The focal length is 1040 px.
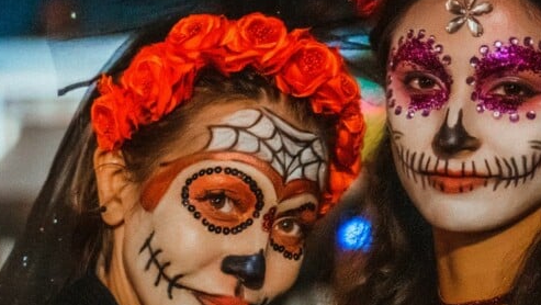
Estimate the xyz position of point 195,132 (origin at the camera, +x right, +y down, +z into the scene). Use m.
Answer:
(-0.13, -0.04, 1.83)

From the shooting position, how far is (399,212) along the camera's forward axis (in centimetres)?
213

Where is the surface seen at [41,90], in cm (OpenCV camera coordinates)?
(-105, -29, 470)

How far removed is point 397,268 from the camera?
2.12 metres

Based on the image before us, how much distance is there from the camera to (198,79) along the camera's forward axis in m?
1.86

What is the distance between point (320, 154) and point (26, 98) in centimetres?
306

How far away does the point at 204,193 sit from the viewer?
1.79 meters

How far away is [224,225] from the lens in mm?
1784

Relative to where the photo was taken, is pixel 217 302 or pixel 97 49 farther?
pixel 97 49

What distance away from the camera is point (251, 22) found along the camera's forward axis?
72.5 inches

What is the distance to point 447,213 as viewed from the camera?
1818mm

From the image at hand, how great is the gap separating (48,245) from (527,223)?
0.91 metres

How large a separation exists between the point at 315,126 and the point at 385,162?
0.31 metres

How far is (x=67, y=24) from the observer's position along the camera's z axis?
2.03 meters

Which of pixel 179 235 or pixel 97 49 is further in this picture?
pixel 97 49

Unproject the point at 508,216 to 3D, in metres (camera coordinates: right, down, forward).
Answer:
(0.41, 0.11, 1.82)

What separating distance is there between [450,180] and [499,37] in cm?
26

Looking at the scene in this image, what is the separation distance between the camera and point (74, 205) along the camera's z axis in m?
1.97

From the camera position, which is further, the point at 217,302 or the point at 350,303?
the point at 350,303

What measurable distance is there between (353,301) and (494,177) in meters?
0.48

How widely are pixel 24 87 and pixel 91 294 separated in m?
3.04
